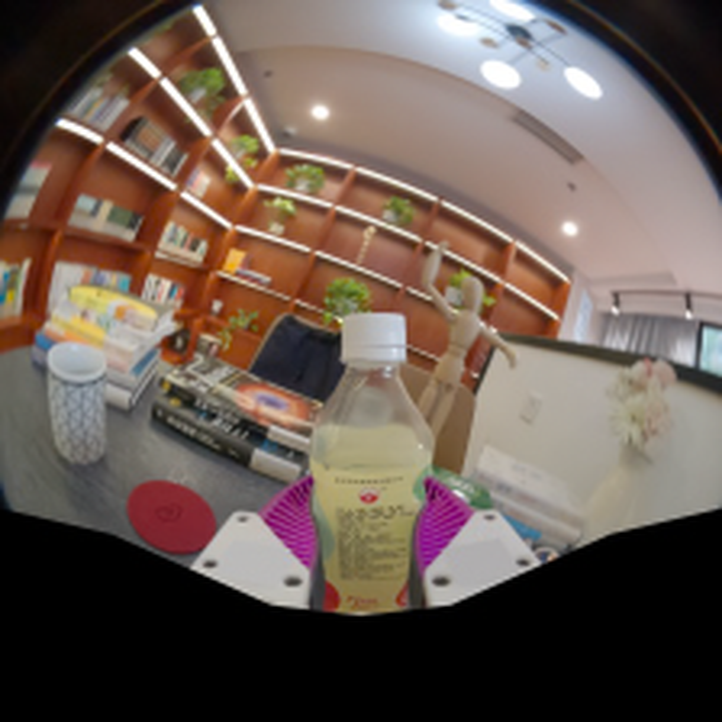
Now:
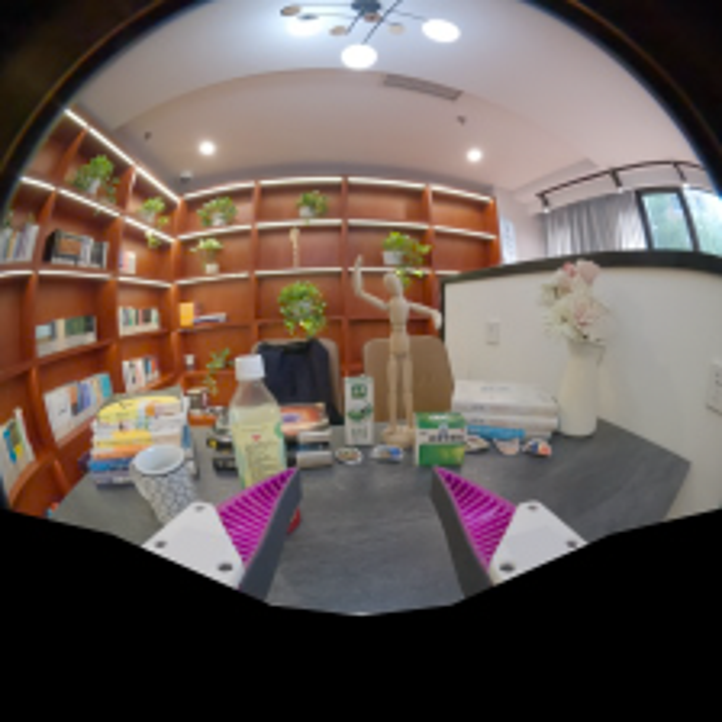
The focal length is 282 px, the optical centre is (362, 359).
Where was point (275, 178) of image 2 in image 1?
[373, 171]
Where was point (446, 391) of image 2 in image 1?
[459, 451]
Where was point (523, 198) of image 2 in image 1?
[598, 291]
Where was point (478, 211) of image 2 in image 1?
[552, 286]
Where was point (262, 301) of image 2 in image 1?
[311, 283]
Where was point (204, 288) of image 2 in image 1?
[261, 245]
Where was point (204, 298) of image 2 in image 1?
[257, 254]
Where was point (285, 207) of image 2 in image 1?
[371, 203]
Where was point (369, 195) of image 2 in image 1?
[455, 226]
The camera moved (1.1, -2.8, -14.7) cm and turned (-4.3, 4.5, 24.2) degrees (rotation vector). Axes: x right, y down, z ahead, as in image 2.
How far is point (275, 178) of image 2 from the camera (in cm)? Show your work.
In image 1: (373, 171)
Lens distortion: too large to triangulate
Depth by eye ~ 208.3 cm
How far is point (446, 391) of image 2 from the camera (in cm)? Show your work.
In image 1: (459, 451)
Lens distortion: too large to triangulate
Depth by eye ~ 123.3 cm
